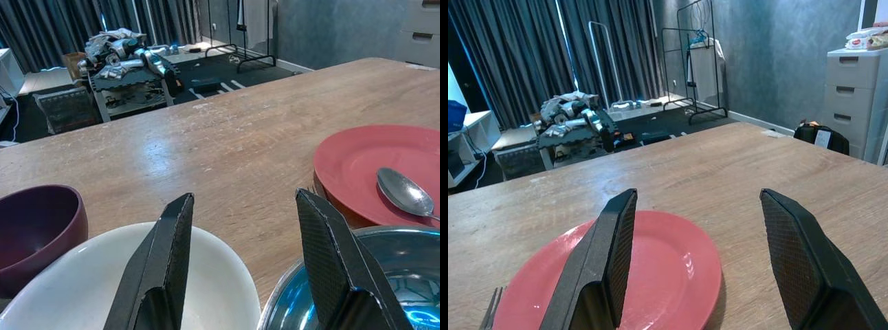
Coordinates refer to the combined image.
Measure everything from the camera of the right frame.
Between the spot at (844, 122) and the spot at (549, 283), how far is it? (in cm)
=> Estimated: 160.2 cm.
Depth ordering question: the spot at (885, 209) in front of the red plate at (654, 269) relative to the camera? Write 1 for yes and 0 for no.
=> 0
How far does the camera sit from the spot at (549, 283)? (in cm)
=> 28.3 cm, roughly.
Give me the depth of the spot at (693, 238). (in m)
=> Estimated at 0.311 m.
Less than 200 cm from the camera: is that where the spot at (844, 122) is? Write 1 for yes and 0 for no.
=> 1
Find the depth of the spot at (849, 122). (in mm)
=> Approximately 1427 mm.
